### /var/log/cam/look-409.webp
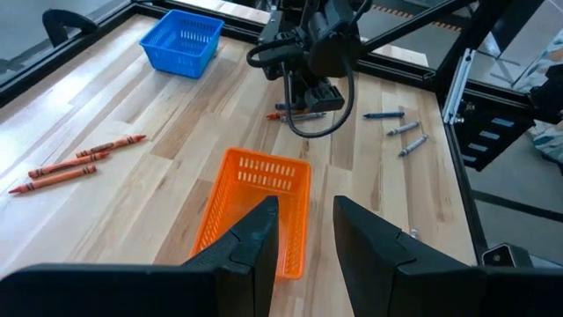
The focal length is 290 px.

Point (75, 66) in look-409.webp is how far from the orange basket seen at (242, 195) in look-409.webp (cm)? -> 40.4
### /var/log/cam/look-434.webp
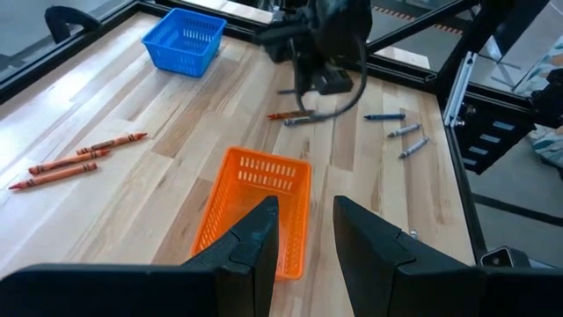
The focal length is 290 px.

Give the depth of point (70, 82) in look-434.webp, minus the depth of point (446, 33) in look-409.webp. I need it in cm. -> -265.5
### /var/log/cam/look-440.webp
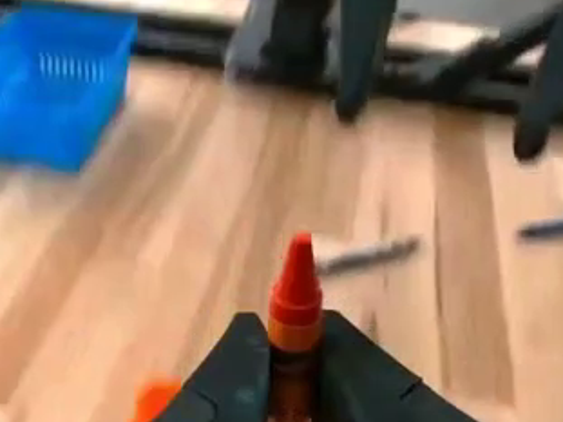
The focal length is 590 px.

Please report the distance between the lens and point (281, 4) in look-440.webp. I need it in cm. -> 52.8
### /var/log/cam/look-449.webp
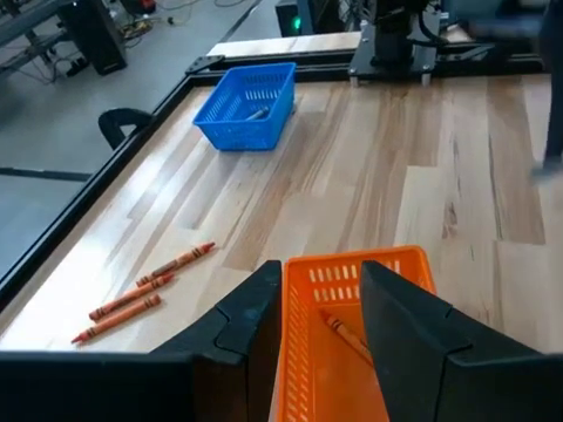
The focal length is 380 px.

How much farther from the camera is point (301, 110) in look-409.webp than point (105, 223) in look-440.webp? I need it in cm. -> 11.8
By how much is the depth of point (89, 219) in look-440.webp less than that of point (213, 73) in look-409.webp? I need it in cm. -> 16.4
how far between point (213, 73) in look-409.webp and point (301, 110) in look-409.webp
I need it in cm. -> 19.6
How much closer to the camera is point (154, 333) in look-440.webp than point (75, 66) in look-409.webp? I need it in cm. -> 17.4
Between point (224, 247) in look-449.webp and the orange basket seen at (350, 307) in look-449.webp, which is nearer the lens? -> orange basket seen at (350, 307) in look-449.webp
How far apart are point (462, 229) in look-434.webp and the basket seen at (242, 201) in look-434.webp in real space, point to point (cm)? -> 33.0
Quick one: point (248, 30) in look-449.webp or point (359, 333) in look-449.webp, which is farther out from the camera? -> point (248, 30) in look-449.webp
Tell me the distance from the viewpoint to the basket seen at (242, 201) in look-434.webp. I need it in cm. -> 38.6
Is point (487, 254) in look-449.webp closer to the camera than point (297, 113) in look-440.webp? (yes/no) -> yes
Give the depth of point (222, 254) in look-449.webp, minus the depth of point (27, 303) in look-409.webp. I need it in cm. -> 38.1
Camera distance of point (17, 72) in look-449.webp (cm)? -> 374.8
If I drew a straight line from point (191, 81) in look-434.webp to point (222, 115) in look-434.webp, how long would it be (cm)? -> 10.9
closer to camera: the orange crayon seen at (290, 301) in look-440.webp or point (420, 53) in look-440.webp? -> orange crayon seen at (290, 301) in look-440.webp
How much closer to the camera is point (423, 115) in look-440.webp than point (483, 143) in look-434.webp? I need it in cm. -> 15.2
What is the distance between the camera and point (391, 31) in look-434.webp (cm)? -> 58.5
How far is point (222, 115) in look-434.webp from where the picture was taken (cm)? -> 49.0
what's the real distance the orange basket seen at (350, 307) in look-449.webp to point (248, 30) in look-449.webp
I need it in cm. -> 332.4
